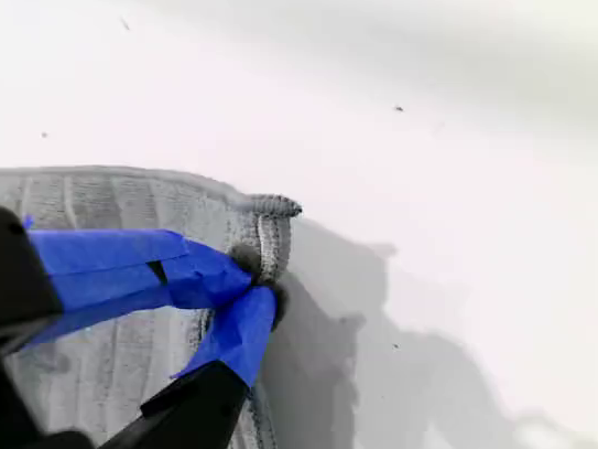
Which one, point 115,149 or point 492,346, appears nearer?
point 492,346

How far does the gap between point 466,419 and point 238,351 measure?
0.084 m

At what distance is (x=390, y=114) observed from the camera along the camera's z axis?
174 mm

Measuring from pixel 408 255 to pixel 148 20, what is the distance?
5.98 inches

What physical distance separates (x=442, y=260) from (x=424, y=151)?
0.037m

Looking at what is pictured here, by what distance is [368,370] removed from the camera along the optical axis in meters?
0.163

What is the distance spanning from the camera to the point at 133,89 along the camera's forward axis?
215 mm

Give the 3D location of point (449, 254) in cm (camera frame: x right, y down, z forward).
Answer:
(4.9, 1.0, 15.9)

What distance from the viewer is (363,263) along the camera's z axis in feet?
0.551

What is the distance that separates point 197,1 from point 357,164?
103mm

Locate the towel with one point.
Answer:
(94, 205)

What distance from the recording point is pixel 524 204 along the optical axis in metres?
0.154

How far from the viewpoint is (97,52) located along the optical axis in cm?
22.7

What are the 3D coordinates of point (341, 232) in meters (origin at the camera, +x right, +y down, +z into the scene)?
(0.015, 0.003, 0.172)

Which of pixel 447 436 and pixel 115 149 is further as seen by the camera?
pixel 115 149

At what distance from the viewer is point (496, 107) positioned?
0.531 feet

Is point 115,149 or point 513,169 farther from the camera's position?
point 115,149

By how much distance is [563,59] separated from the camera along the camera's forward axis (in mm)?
157
